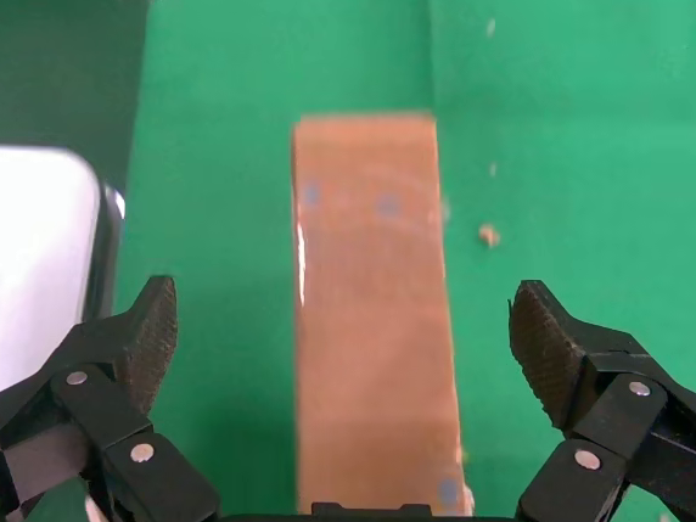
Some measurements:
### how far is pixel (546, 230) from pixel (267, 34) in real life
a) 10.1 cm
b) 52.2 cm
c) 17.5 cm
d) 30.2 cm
d) 30.2 cm

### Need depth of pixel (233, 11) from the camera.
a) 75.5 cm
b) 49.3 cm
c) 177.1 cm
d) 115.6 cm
b) 49.3 cm

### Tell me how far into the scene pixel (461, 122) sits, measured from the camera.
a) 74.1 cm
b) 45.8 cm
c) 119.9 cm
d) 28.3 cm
b) 45.8 cm

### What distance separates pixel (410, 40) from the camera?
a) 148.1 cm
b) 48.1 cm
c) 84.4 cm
b) 48.1 cm

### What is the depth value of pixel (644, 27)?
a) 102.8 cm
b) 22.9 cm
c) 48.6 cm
c) 48.6 cm

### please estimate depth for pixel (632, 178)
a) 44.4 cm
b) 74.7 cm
a) 44.4 cm

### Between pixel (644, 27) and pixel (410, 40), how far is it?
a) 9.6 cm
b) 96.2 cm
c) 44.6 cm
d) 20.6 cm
d) 20.6 cm

